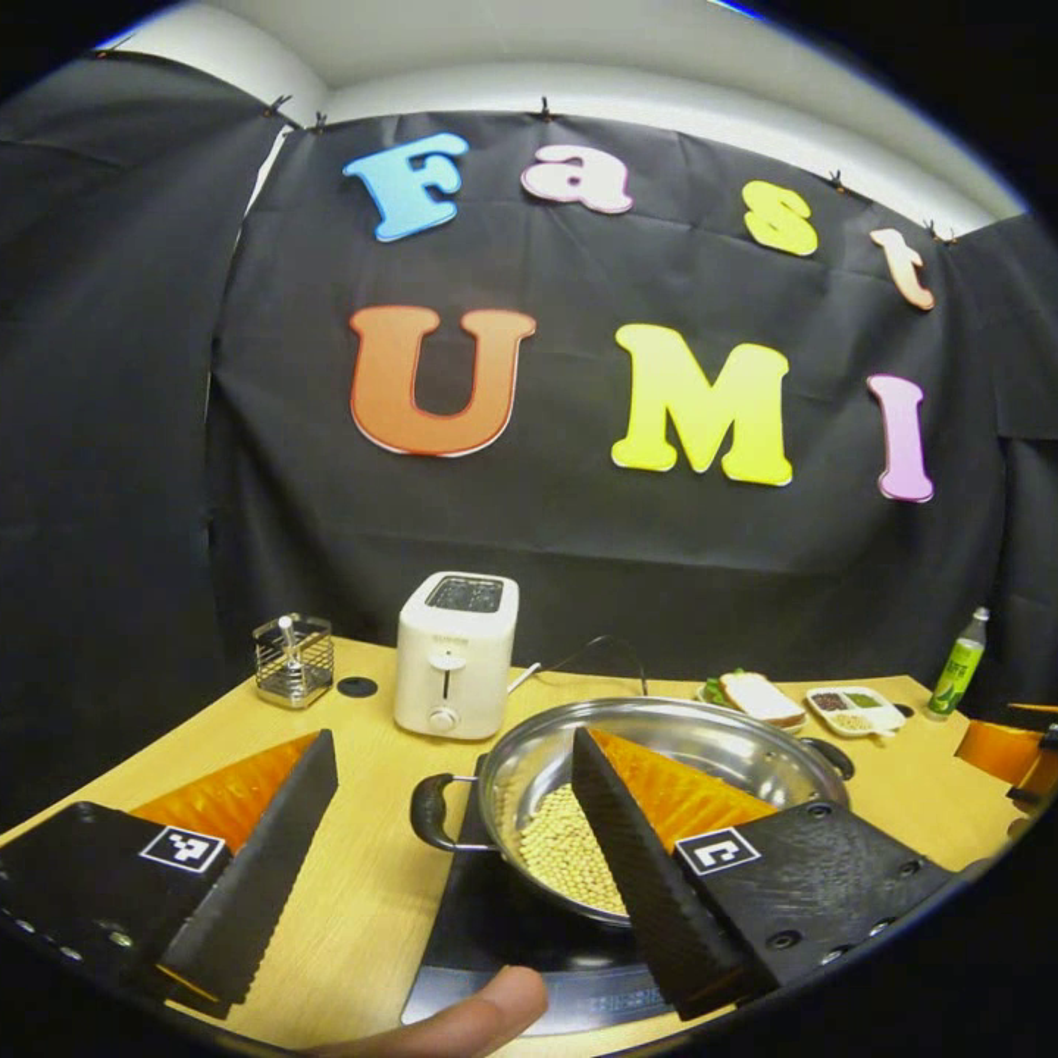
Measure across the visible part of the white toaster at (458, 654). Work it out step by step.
Actual size ≈ 11.5 cm
Endpoints: (397, 647), (511, 661)
Apparent size = √((511 − 397)² + (661 − 647)²) = 115 px
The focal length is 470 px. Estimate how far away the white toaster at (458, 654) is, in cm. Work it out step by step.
Depth = focal length × actual size / apparent size = 470 × 11.5 / 115 = 47.0 cm
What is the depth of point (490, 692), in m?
0.46
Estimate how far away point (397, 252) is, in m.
0.70
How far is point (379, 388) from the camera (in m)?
0.73
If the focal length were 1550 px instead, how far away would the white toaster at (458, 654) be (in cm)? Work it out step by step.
Depth = focal length × actual size / apparent size = 1550 × 11.5 / 115 = 155.0 cm
